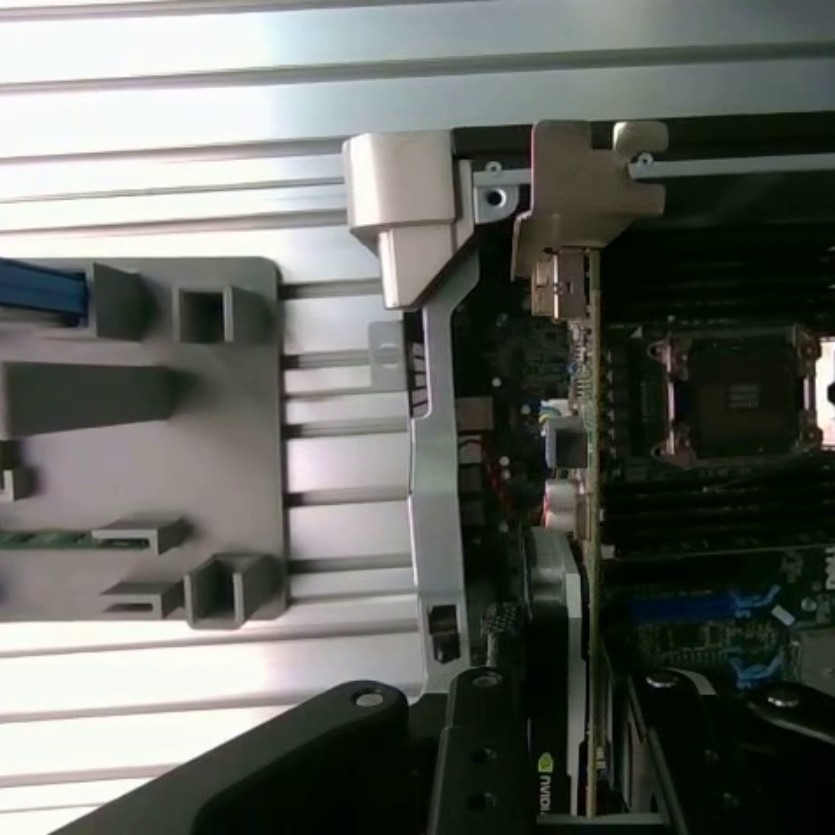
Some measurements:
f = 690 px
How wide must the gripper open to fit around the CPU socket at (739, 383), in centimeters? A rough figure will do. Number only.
8
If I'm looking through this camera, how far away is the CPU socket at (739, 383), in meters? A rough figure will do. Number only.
0.38
